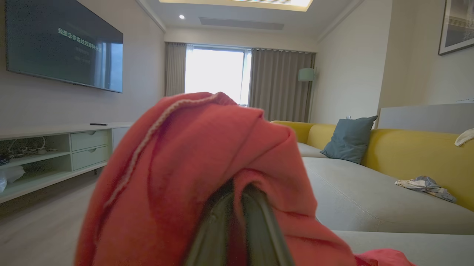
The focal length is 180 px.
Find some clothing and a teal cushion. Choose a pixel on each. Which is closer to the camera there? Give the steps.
Clothing: pixel (422, 184), depth ≈ 87.3 cm
Teal cushion: pixel (346, 147), depth ≈ 156.6 cm
Depths: 87.3 < 156.6
Answer: clothing
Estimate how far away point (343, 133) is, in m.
1.655
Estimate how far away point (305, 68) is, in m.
3.590
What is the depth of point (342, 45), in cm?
264.0
